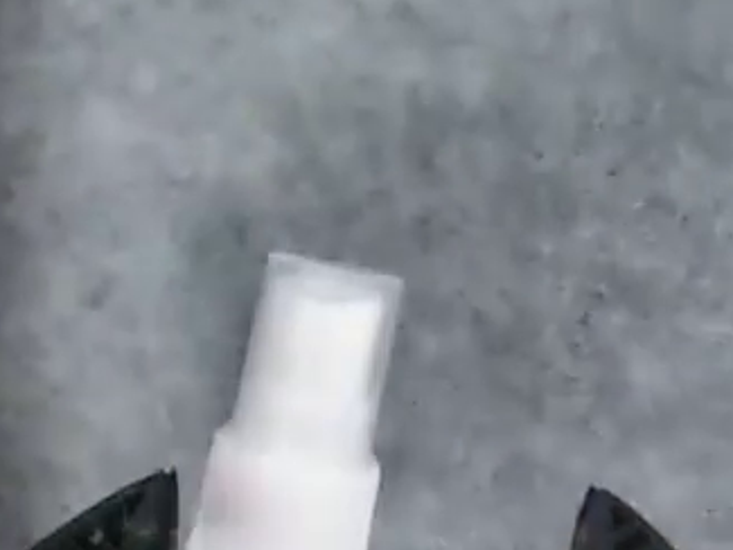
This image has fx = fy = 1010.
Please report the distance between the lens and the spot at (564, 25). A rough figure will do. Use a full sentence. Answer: From where the picture was taken, the spot at (564, 25) is about 14 cm away.
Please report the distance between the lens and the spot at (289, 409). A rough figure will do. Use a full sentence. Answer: From where the picture was taken, the spot at (289, 409) is about 13 cm away.
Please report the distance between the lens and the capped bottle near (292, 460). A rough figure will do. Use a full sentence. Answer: From where the picture was taken, the capped bottle near (292, 460) is about 13 cm away.
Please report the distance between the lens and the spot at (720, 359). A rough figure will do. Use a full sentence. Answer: From where the picture was taken, the spot at (720, 359) is about 15 cm away.
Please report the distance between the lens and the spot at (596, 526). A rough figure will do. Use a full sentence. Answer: From where the picture was taken, the spot at (596, 526) is about 12 cm away.
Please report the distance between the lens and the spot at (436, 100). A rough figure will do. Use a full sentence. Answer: From where the picture was taken, the spot at (436, 100) is about 14 cm away.
